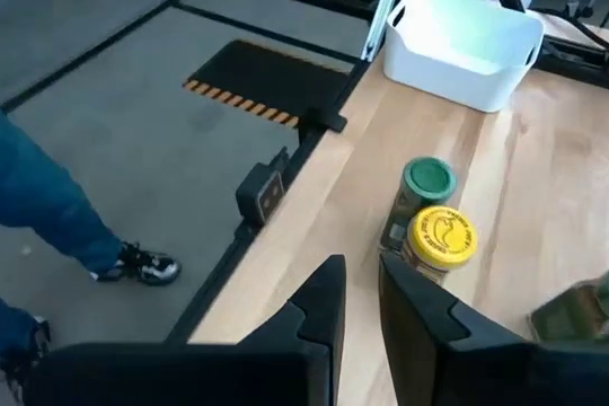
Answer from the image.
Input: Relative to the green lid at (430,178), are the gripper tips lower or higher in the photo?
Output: lower
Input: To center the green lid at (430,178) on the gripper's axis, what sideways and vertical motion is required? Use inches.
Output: right by 3.0 in, down by 1.2 in
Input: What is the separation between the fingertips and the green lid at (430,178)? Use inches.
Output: 8.2 in
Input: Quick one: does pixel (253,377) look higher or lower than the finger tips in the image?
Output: lower
